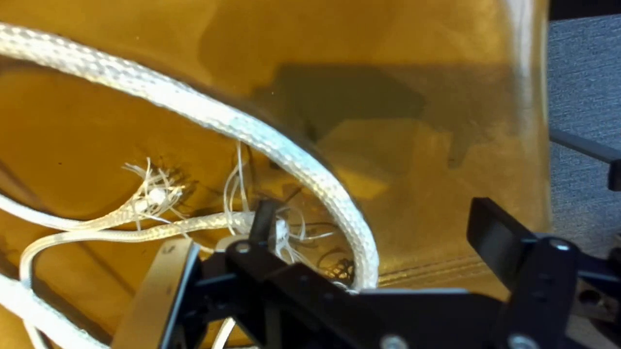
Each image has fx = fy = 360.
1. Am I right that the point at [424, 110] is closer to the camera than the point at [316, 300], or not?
nope
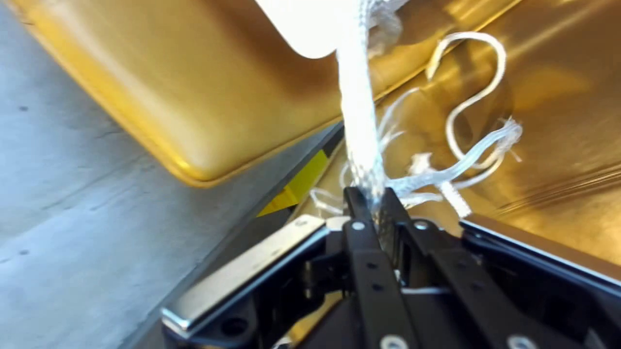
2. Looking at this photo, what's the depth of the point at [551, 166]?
The point at [551, 166] appears at a camera distance of 0.398 m.
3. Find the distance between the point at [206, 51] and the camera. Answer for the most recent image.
The range from the camera to the point at [206, 51] is 0.304 m.
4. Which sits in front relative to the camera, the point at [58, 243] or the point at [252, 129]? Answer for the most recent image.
The point at [58, 243] and the point at [252, 129] differ in depth, and the closer of them is the point at [252, 129].
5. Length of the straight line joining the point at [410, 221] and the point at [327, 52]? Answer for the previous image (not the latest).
Going straight from the point at [410, 221] to the point at [327, 52] covers 0.101 m.
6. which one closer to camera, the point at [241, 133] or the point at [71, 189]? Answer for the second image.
Looking at the point at [241, 133] and the point at [71, 189], the camera sits closer to the point at [241, 133].
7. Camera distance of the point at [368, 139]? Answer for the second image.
Along the camera's viewing axis, the point at [368, 139] is 0.160 m out.
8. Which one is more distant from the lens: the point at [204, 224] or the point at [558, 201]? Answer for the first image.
When the point at [204, 224] and the point at [558, 201] are compared by camera distance, the farther is the point at [558, 201].
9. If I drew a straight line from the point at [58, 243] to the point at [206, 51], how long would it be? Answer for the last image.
In the real scene, the point at [58, 243] and the point at [206, 51] are separated by 0.249 m, point to point.
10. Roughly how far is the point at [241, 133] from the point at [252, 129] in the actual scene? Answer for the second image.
distance from the point at [241, 133] to the point at [252, 129] is roughly 0.012 m
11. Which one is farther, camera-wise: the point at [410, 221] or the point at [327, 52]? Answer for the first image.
As for the point at [410, 221] and the point at [327, 52], the farther away is the point at [410, 221].
